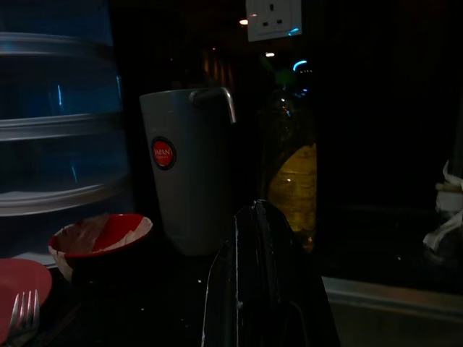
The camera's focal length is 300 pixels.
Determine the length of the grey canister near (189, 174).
9.6 inches.
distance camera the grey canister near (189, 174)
16.4 inches.
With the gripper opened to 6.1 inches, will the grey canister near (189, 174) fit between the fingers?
Yes.
